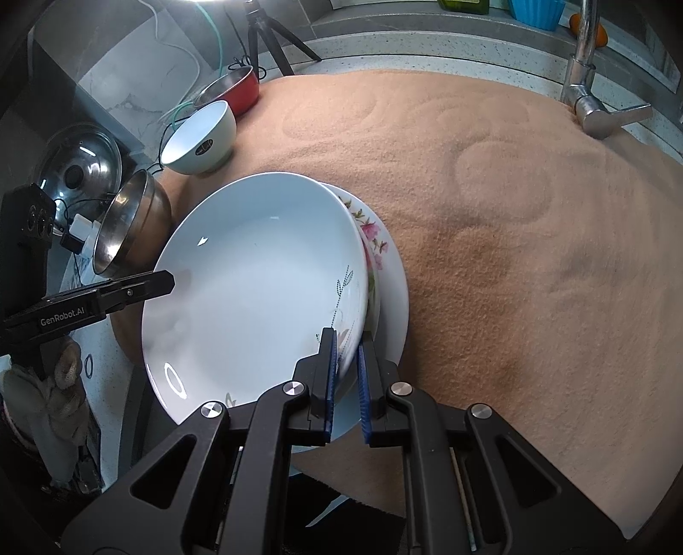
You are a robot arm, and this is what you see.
depth of the point at <242, 288> (cm) ... 18
direct distance the point at <554, 380>–the point at <146, 245> (cm) ... 38
distance from the point at <396, 441> to the point at <242, 288> (cm) ... 15
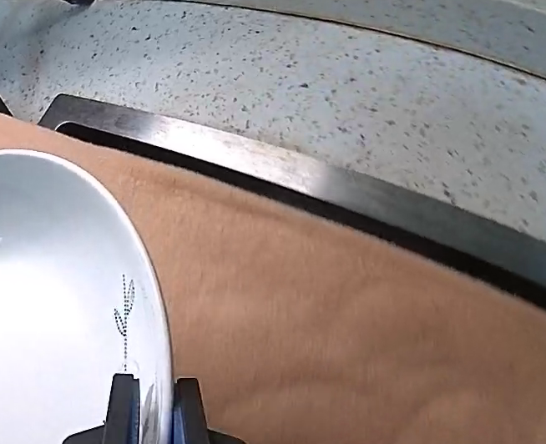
depth of the point at <277, 245> (cm) ... 20
direct distance the point at <61, 403>–the point at <162, 363> (cm) ... 5
distance from the point at <41, 424> to the point at <198, 195> (cm) ... 12
